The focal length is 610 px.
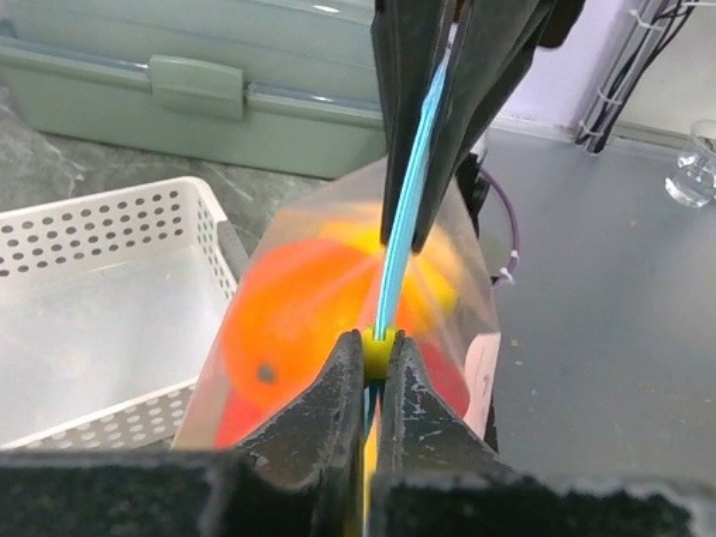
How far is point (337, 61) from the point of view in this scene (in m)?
0.612

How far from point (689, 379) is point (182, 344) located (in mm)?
502

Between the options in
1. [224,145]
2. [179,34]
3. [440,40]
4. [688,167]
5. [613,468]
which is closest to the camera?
[440,40]

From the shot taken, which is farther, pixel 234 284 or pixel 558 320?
pixel 558 320

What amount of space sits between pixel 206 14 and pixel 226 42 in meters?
0.030

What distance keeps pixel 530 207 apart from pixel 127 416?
51.8 centimetres

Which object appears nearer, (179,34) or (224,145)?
(179,34)

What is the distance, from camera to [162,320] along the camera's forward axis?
55.9 cm

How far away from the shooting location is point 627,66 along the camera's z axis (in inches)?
30.12

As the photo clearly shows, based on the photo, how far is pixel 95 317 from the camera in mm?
551

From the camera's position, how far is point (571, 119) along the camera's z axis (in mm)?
861

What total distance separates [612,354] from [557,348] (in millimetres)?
61

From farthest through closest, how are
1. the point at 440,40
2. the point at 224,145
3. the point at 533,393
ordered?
the point at 224,145 > the point at 533,393 > the point at 440,40

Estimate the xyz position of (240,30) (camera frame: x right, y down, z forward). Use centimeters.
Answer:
(-11.1, -22.7, 59.3)

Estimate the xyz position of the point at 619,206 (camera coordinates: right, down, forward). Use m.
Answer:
(0.345, -0.082, 0.775)

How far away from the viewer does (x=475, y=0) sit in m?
0.133

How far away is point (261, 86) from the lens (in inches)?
24.56

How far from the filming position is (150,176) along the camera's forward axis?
68.5 centimetres

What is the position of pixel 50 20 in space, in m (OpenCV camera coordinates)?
(-0.290, -0.235, 0.601)

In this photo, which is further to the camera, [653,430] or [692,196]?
[692,196]

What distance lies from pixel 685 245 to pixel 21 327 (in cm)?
73.5

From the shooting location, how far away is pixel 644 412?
566mm

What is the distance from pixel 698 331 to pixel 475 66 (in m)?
0.631
